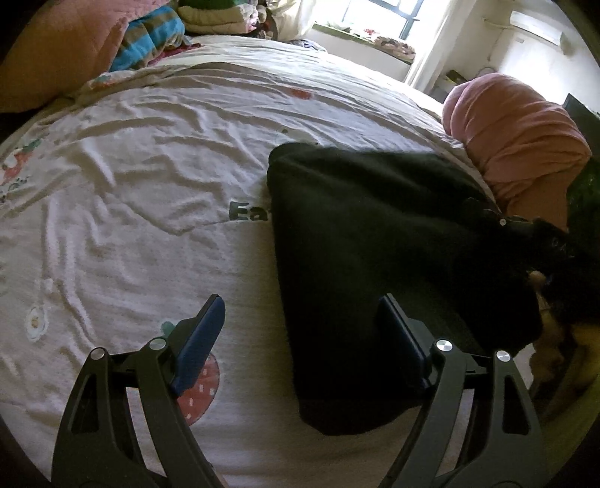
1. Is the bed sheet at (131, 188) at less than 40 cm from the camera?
Yes.
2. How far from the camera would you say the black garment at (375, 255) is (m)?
0.15
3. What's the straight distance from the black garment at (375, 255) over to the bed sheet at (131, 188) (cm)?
24
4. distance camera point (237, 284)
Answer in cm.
17
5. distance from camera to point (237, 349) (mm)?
140
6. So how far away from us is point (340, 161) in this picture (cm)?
21
